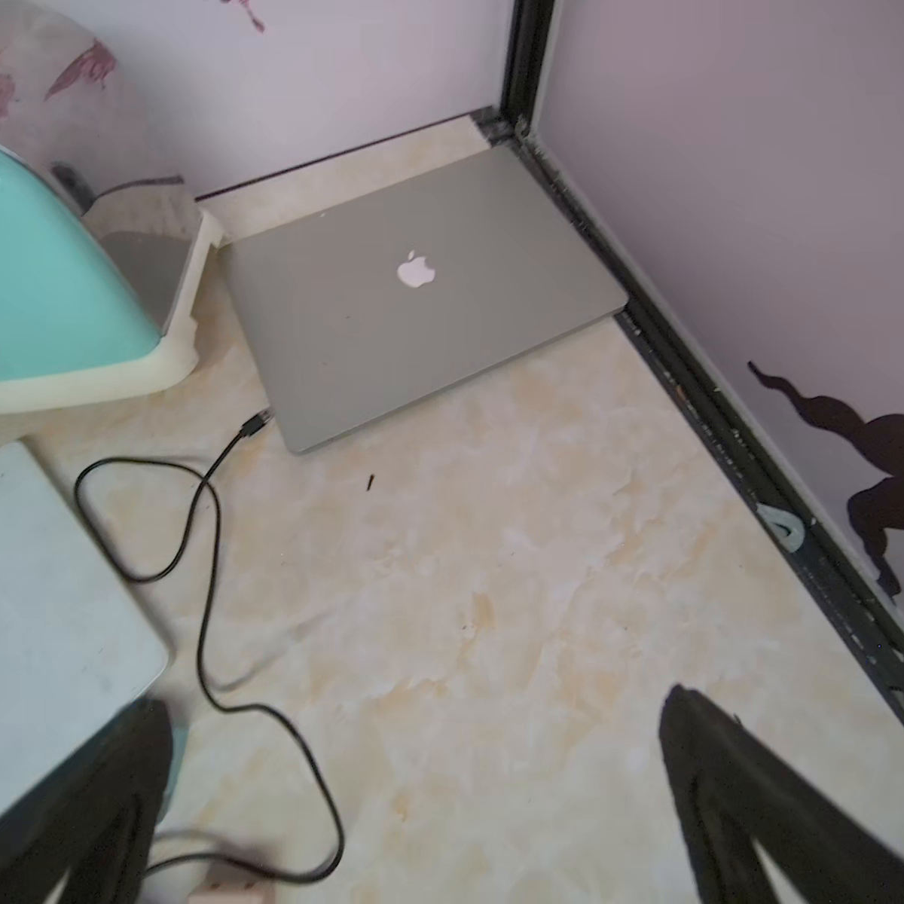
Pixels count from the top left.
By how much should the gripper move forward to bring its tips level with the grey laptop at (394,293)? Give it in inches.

15.7

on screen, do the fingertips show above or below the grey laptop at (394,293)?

below

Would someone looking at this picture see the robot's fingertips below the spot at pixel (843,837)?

no

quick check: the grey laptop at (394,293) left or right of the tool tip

left

